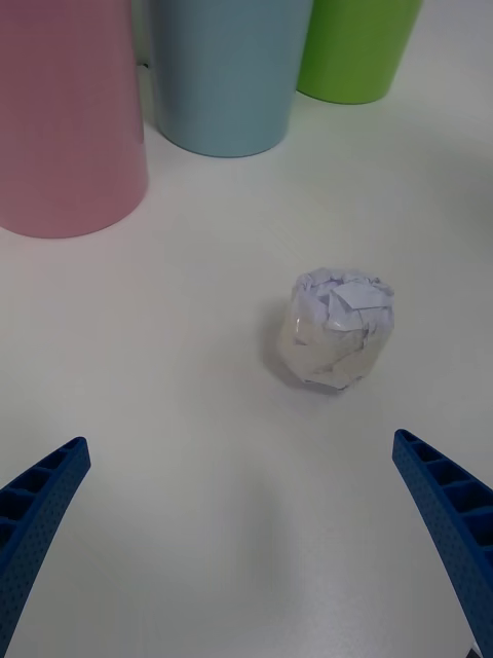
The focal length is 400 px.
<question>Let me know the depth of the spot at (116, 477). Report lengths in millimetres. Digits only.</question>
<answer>239</answer>
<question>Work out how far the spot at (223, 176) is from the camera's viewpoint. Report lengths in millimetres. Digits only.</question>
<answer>407</answer>
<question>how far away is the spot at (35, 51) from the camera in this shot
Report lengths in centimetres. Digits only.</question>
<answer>23.0</answer>
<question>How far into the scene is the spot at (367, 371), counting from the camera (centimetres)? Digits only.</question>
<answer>25.8</answer>
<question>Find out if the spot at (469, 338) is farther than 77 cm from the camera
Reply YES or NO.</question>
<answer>NO</answer>
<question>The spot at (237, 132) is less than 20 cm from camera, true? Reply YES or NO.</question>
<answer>NO</answer>
